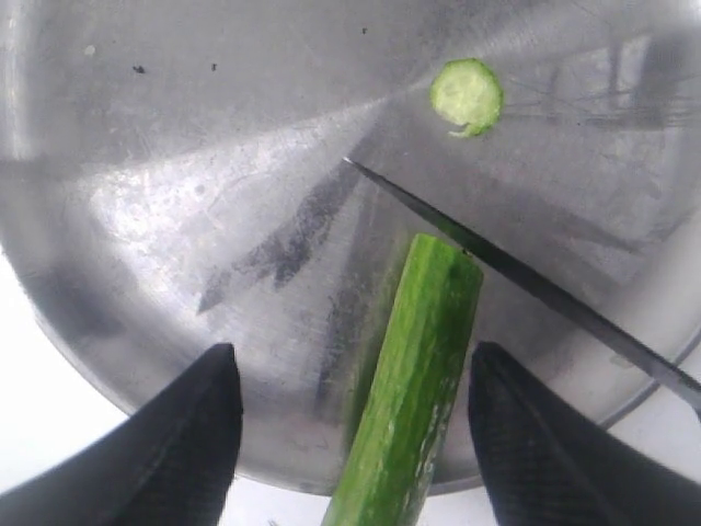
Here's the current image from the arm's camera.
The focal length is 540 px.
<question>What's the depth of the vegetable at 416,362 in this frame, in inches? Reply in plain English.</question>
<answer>About 5.4 in.</answer>
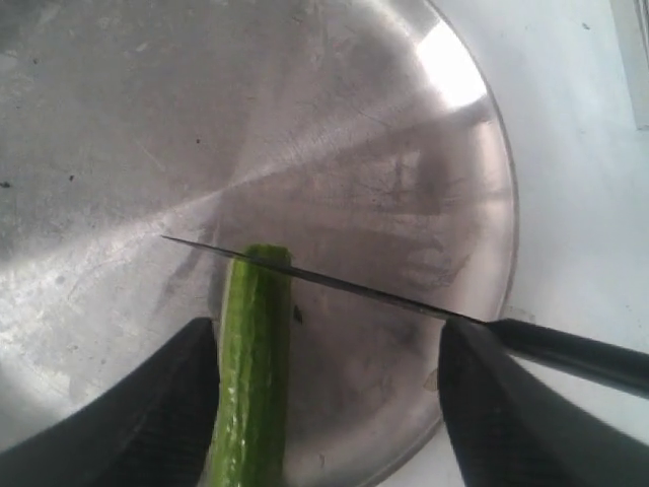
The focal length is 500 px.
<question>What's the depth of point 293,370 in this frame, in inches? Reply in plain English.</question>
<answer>About 7.7 in.</answer>
